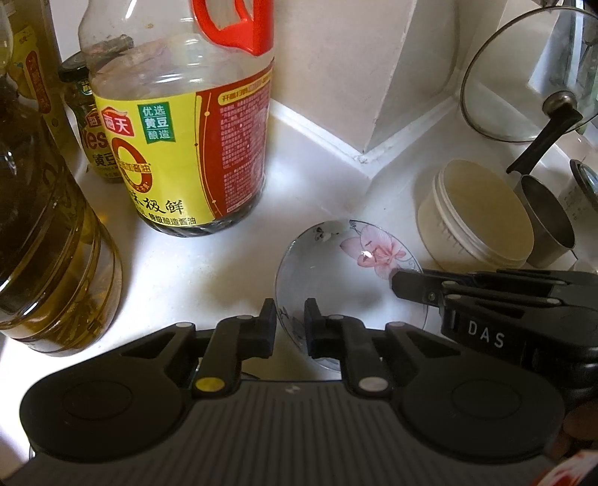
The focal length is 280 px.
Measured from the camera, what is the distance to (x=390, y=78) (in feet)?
0.452

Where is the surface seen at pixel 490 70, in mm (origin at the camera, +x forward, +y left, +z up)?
(372, -402, 337)

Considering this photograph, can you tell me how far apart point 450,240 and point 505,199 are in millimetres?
108

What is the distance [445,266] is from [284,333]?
0.479ft

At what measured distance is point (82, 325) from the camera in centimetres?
12.9

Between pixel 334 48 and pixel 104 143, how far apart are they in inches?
7.43

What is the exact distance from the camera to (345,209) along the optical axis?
219mm

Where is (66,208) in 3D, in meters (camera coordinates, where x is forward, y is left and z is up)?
(0.106, 0.114, 0.015)

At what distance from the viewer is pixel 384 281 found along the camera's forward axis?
0.186 meters

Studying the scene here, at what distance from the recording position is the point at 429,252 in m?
0.221

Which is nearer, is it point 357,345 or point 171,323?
point 357,345

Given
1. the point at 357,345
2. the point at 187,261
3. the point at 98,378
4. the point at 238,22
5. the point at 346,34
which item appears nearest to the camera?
the point at 98,378

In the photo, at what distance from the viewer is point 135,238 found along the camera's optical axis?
196 millimetres

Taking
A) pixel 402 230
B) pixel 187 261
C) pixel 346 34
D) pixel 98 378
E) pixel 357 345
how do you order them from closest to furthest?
pixel 98 378, pixel 357 345, pixel 346 34, pixel 187 261, pixel 402 230

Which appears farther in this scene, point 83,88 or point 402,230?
point 402,230

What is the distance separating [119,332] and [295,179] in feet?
0.615

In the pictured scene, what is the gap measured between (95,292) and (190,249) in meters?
0.079

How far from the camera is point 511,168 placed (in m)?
0.320

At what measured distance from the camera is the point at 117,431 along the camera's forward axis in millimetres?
37

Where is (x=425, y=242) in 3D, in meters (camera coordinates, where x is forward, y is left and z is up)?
(0.223, -0.118, -0.004)

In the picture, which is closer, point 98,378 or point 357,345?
point 98,378

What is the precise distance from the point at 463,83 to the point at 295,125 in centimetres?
25.7

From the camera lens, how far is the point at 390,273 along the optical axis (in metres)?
0.186
